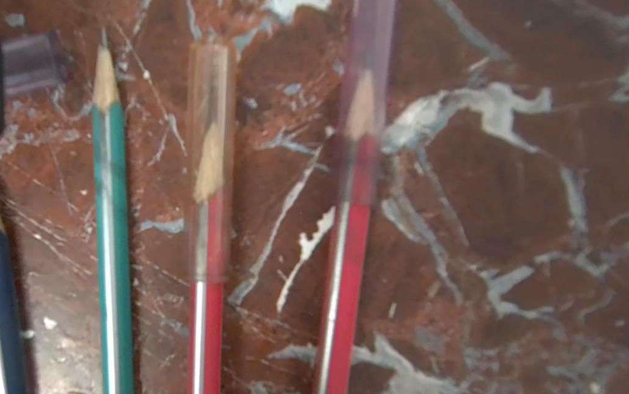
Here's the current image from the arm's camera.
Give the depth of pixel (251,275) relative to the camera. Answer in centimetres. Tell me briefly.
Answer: It's about 10 centimetres away.
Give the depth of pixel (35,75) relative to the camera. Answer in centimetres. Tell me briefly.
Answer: It's about 9 centimetres away.
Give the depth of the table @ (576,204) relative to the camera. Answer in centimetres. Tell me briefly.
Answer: It's about 11 centimetres away.
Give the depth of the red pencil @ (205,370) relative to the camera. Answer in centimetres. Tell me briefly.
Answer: It's about 9 centimetres away.
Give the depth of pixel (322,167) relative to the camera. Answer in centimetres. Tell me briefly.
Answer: It's about 10 centimetres away.
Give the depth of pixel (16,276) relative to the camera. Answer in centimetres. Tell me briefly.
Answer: It's about 8 centimetres away.
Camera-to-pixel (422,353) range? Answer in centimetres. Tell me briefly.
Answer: Looks like 10 centimetres.
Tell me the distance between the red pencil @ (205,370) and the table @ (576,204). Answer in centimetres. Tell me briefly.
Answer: It comes to 9 centimetres.
